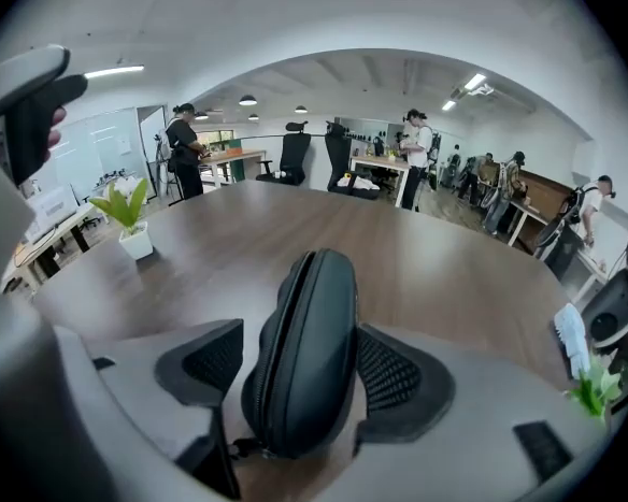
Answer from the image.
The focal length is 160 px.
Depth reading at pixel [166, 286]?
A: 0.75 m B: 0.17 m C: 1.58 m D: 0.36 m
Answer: B
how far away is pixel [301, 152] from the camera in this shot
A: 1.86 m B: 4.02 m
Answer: A
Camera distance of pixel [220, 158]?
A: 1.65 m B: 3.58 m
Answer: A
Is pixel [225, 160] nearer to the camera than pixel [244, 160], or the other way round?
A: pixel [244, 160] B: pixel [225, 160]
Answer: B
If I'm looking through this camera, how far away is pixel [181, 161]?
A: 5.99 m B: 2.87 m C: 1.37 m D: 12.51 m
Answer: C
